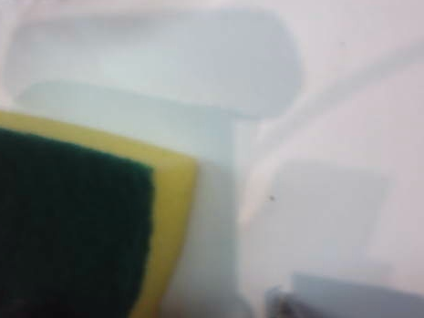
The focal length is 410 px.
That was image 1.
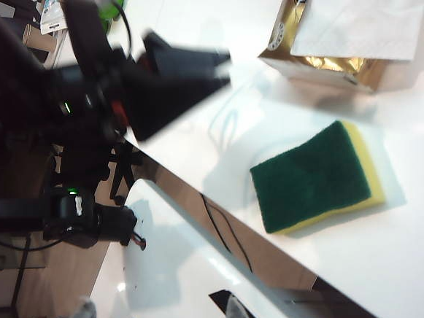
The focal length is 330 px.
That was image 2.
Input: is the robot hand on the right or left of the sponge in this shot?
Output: left
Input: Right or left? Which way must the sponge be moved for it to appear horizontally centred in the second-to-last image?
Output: right
